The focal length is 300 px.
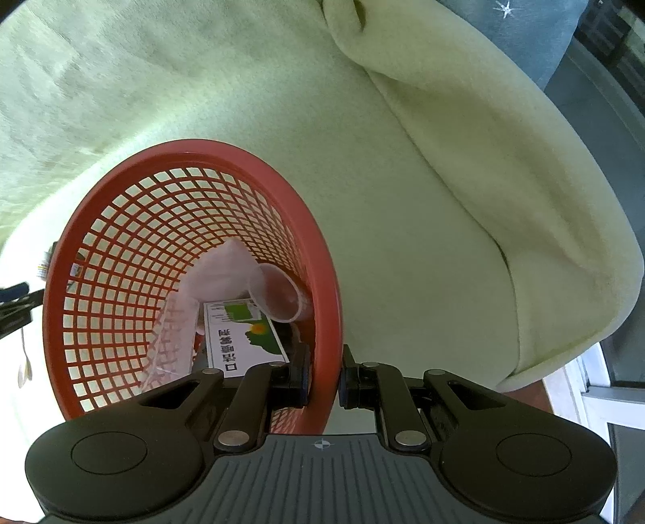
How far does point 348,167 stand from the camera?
0.324m

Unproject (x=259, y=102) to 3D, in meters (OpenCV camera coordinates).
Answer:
(-0.063, -0.230, 0.330)

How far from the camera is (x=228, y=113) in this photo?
33.6 cm

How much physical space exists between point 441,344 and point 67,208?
593 mm

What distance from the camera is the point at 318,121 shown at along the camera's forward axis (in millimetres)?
325

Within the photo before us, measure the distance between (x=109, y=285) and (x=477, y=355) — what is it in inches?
13.93

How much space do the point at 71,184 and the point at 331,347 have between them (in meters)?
0.552

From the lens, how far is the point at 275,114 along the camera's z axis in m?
0.329

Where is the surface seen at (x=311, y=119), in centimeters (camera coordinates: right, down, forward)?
(0.3, -19.8, 32.5)

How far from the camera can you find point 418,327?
0.959ft

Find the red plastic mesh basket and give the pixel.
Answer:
(194,250)

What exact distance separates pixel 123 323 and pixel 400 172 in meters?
0.318

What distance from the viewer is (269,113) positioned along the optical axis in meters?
0.330

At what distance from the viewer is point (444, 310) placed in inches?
11.46

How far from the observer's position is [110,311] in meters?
0.186
